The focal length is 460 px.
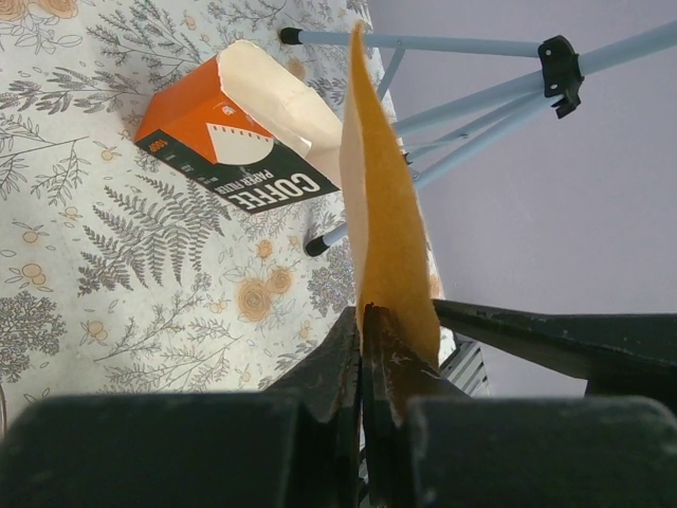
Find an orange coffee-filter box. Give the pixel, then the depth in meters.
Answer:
[232, 138], 0.369 meters

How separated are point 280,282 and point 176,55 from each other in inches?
9.70

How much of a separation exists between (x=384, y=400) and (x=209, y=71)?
12.57 inches

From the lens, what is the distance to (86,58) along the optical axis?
1.265 feet

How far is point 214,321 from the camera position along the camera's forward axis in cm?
44.2

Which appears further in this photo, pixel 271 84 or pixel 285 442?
pixel 271 84

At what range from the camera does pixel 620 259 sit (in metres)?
0.654

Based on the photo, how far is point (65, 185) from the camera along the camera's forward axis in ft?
1.188

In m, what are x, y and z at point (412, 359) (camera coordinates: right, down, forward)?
(0.016, 0.022, 0.094)

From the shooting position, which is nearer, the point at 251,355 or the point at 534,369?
the point at 251,355

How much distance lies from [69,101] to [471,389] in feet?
2.383

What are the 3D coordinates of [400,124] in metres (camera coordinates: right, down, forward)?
(0.074, -0.153, 0.536)

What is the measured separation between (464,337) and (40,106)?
0.712 metres

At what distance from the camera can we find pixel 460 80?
72.1cm

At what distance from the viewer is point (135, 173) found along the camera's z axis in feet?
1.327

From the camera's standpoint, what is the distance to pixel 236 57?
33.5 centimetres

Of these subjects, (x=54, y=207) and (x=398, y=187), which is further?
(x=54, y=207)

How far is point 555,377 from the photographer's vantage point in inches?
30.53

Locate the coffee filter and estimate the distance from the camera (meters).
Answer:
[380,212], 0.120 meters
